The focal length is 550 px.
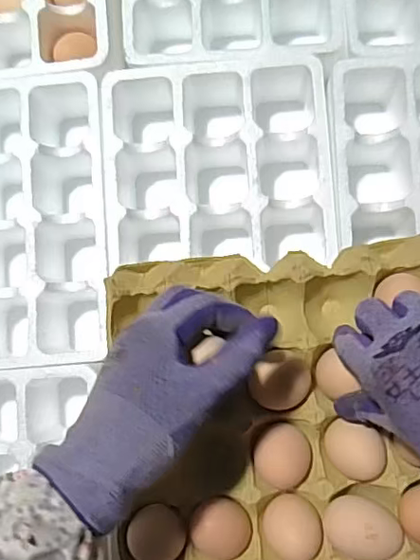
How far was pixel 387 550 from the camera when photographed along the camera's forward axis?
35.1 cm

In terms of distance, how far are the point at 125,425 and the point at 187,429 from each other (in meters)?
0.032

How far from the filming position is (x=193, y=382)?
289 millimetres

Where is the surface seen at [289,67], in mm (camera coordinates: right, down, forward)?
(67, -176, 456)

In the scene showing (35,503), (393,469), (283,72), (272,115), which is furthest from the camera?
(272,115)

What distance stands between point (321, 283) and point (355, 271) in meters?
0.027

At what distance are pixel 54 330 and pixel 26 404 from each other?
0.075 meters

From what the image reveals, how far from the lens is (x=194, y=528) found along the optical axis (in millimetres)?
376

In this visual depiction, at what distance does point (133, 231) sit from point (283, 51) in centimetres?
20.3

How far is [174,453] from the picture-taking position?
0.929 ft

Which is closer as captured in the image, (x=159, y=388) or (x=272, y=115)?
(x=159, y=388)

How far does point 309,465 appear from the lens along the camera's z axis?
38.5 centimetres

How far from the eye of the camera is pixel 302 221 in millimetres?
496

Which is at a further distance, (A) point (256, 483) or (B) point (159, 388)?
(A) point (256, 483)

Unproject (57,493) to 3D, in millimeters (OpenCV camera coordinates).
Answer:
(-74, 104, 270)

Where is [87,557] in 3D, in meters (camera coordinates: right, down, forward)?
(-0.060, 0.137, 0.270)

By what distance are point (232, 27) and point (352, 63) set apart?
0.131 m

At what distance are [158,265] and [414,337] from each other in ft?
0.706

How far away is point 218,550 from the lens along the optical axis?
0.375 meters

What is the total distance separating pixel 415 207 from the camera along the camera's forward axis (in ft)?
1.404

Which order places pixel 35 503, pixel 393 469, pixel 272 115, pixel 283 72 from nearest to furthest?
1. pixel 35 503
2. pixel 393 469
3. pixel 283 72
4. pixel 272 115

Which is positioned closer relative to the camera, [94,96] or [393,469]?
[393,469]
